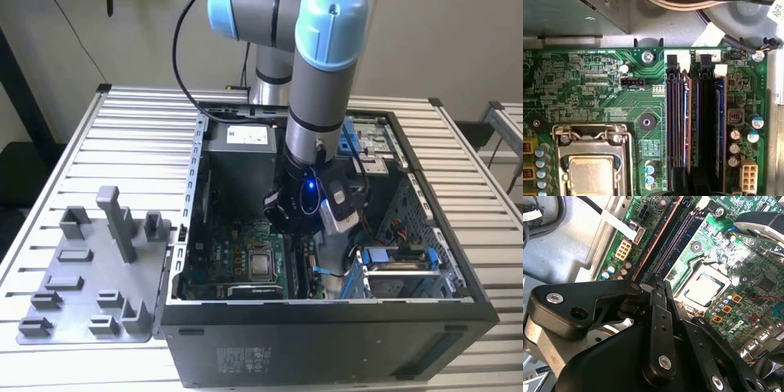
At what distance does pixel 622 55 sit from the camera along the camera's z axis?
0.191m

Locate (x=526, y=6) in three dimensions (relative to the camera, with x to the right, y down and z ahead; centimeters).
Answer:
(-4.1, -3.0, 9.6)

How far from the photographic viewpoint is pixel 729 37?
18.5cm

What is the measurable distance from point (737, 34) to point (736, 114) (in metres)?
0.054

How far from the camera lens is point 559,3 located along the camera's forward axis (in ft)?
0.300

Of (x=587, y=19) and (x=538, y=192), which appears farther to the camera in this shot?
(x=538, y=192)

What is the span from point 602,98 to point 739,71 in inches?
3.65

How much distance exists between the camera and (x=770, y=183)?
0.683 ft

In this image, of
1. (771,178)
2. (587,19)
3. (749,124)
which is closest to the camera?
(587,19)

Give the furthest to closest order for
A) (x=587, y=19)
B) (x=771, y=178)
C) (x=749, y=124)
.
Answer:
(x=771, y=178) > (x=749, y=124) > (x=587, y=19)

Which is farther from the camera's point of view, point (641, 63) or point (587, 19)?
point (641, 63)

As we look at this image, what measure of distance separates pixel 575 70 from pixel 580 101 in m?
0.021

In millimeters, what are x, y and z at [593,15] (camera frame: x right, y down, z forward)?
(-24, -33, 116)

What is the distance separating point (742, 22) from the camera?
0.633 feet

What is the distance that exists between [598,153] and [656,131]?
0.042 metres

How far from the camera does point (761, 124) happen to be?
18.4cm

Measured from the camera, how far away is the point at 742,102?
0.189 m

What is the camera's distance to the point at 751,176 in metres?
0.186

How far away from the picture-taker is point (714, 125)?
0.573 feet

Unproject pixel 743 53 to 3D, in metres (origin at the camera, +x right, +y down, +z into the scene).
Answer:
(0.059, -0.029, 0.186)

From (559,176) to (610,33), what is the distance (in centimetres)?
10.2

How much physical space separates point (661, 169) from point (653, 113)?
0.039m
